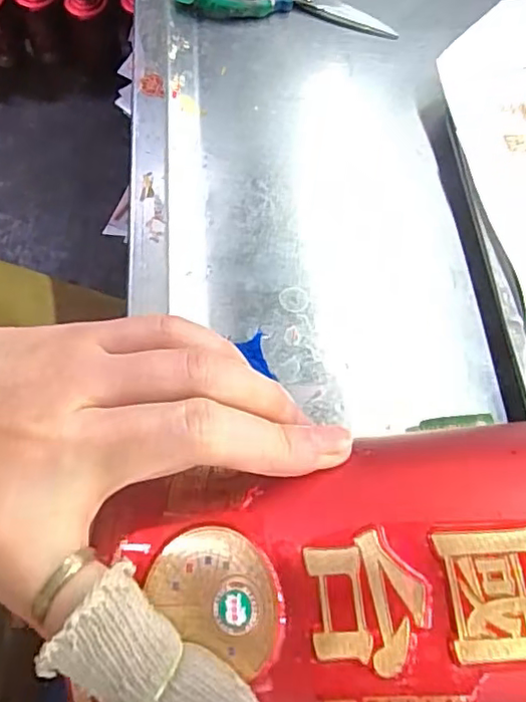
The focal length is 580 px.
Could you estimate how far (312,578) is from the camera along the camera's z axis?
0.18m

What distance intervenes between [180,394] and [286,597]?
6.2 cm

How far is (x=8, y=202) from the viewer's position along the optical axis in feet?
3.23

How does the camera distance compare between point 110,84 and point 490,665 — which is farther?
point 110,84

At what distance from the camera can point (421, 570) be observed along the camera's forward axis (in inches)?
6.98

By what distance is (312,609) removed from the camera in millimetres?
179

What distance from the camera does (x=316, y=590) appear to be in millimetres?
179

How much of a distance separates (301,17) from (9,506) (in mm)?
379

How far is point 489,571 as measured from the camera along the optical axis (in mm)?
175

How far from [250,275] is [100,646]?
212mm

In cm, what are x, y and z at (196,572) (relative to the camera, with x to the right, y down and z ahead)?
(-2.0, 6.0, 18.5)

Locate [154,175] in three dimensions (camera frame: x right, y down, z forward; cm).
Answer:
(-6.9, -11.1, 34.5)

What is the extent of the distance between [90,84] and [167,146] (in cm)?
84.9

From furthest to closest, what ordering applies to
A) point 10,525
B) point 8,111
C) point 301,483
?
point 8,111
point 301,483
point 10,525

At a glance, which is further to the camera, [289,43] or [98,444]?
[289,43]

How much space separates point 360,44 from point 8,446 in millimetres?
364

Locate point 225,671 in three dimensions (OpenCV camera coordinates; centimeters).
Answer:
(-1.1, 8.1, 17.7)

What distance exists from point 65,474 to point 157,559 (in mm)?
36

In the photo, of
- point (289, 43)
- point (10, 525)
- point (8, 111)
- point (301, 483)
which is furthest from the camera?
point (8, 111)

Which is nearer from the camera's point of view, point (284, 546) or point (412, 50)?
point (284, 546)

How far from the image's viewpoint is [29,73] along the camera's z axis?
1.03 m

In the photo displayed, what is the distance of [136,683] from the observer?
0.17 metres

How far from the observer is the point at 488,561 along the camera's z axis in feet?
0.57
